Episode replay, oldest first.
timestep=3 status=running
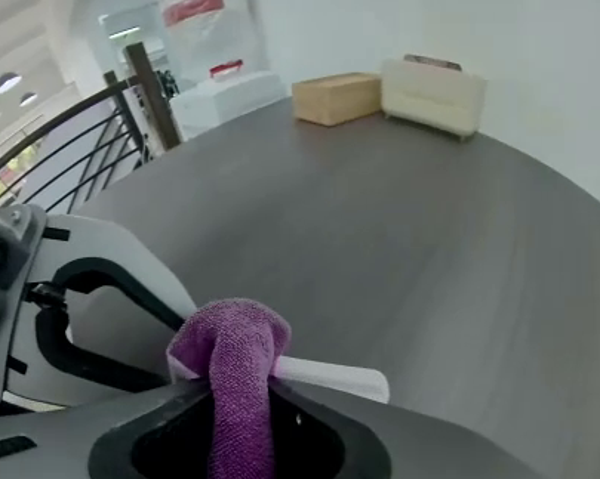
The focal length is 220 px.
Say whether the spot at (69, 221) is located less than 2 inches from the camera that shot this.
no

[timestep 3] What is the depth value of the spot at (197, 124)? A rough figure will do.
25 inches

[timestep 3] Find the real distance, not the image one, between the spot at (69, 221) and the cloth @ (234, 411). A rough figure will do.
5 inches

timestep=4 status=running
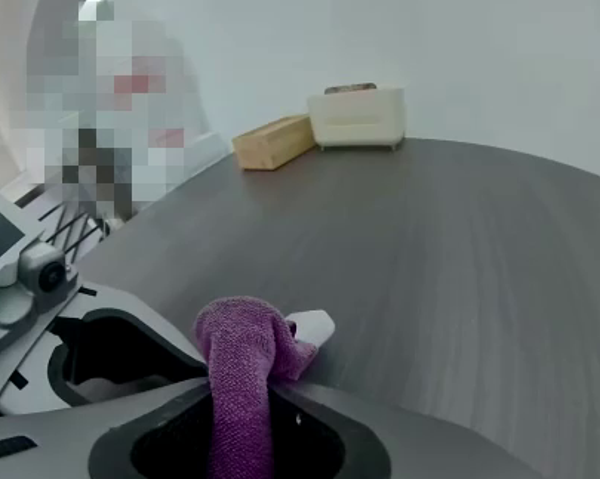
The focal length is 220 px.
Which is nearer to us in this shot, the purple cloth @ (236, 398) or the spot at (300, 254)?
the purple cloth @ (236, 398)

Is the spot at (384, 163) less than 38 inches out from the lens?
yes

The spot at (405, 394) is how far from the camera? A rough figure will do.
5 inches

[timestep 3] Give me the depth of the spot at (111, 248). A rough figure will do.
3 inches

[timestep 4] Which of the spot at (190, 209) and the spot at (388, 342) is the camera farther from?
the spot at (190, 209)

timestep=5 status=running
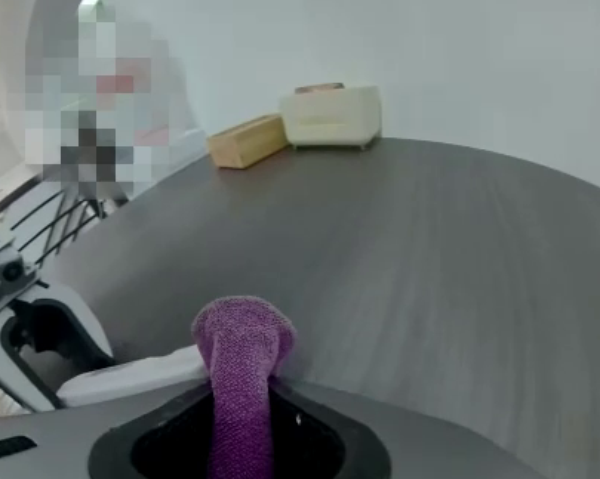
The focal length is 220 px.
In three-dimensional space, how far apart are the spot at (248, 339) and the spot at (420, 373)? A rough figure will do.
5 inches

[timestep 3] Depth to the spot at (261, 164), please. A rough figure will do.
14 inches

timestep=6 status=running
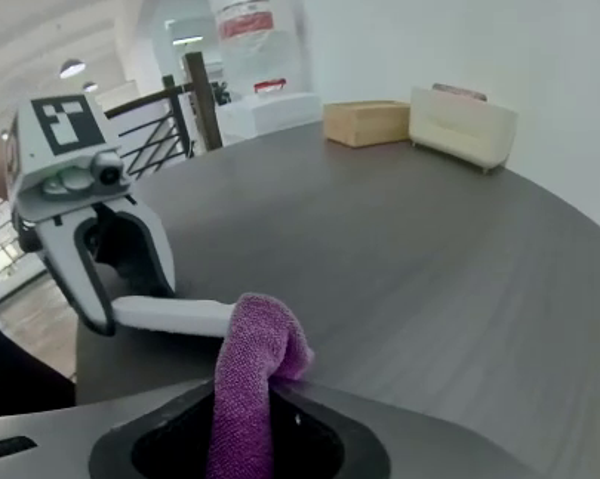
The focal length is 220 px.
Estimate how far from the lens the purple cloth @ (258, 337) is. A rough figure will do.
4 inches

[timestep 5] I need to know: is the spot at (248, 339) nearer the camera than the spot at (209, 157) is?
yes

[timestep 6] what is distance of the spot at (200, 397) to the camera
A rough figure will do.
3 inches

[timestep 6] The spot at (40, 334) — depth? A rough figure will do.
35 inches

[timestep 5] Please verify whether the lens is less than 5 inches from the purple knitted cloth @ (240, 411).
yes

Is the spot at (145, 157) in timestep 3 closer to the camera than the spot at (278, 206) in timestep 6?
no

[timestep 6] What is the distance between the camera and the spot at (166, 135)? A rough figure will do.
86 inches

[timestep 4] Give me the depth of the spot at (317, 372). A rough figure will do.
6 inches

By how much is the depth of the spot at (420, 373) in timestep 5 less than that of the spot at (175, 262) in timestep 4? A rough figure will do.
6 inches

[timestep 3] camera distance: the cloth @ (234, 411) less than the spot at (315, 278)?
yes

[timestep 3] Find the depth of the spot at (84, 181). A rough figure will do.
66 inches

